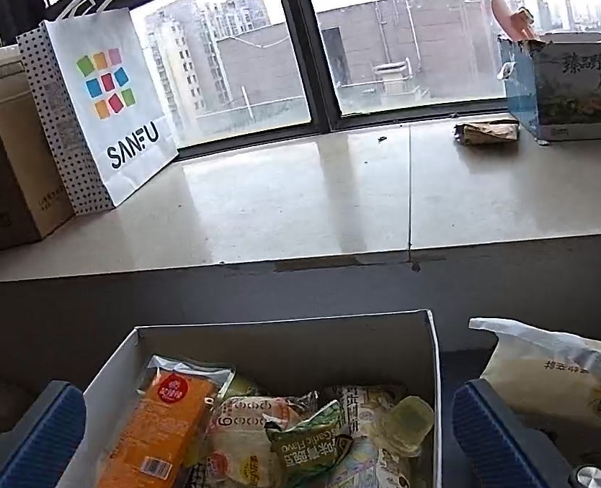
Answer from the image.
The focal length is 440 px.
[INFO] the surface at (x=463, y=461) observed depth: 334 millimetres
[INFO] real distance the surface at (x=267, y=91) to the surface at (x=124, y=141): 341 millimetres
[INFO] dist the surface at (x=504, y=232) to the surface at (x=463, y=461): 221 millimetres
